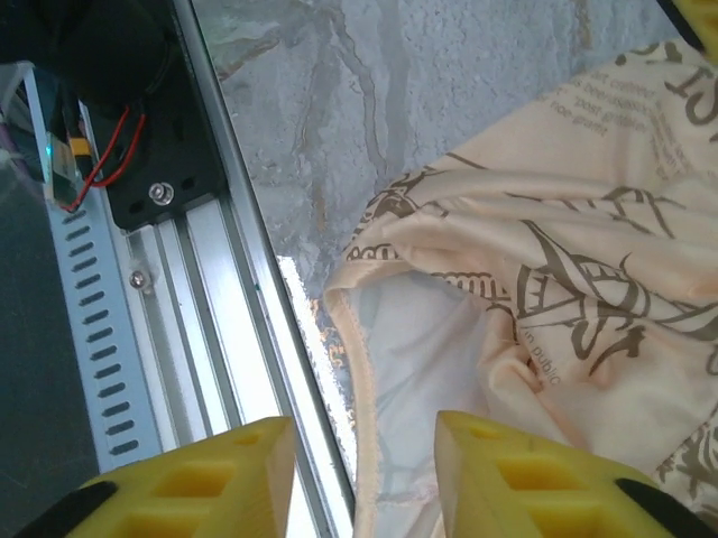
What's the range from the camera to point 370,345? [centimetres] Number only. 21.8
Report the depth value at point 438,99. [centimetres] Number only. 23.1
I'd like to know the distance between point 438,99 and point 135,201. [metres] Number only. 0.180
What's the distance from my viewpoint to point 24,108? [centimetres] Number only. 29.4
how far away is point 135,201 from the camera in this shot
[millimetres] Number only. 252
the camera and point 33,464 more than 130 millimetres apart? yes
